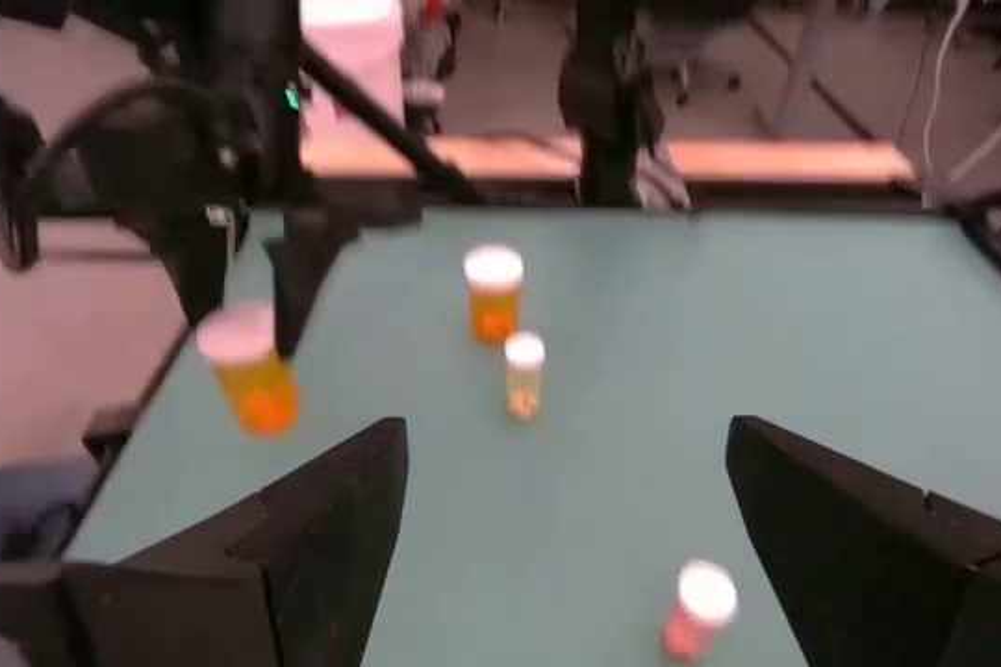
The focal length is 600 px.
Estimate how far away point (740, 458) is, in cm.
10.2
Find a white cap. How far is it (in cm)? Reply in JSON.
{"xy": [236, 332], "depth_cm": 31.4}
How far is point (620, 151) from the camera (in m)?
0.575
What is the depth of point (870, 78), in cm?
318.2
